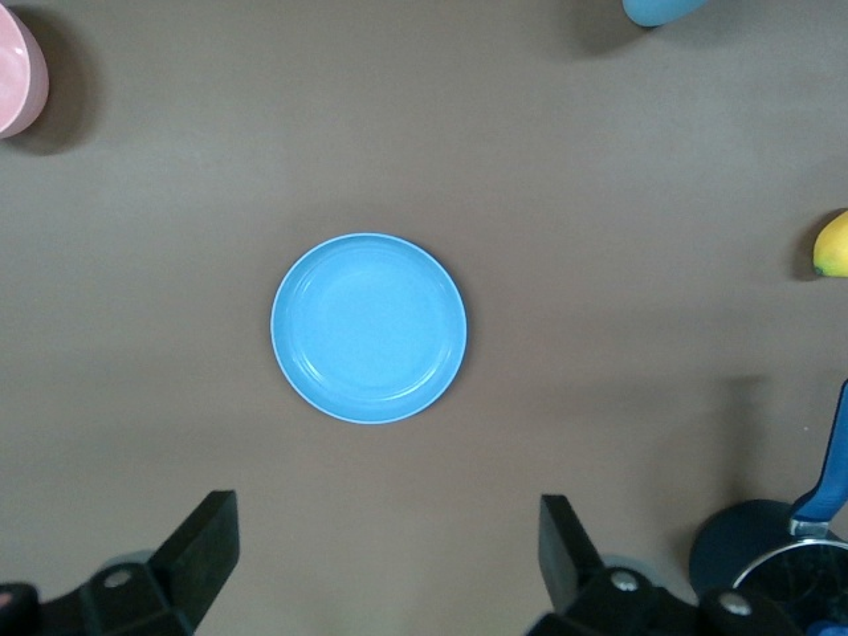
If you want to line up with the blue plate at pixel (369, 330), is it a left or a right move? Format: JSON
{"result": "left"}
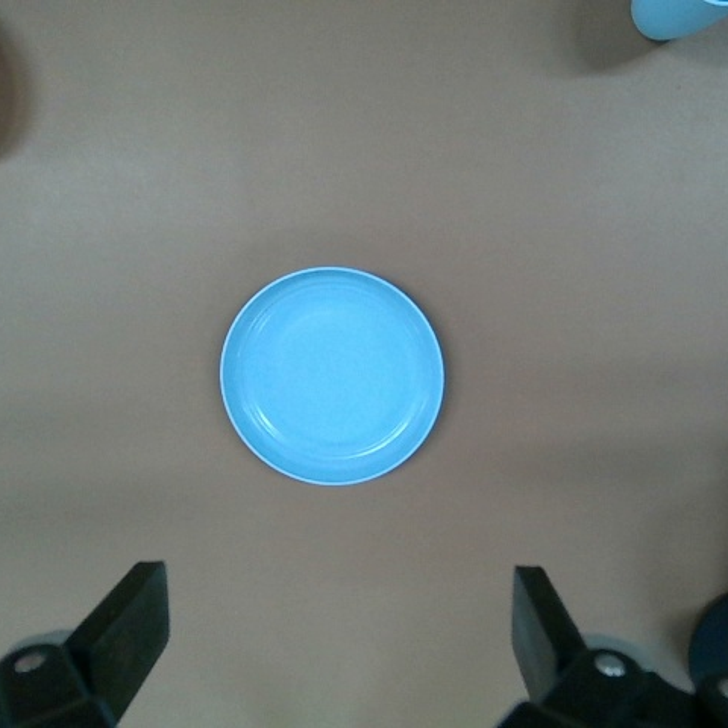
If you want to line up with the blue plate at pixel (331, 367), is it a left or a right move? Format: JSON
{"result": "left"}
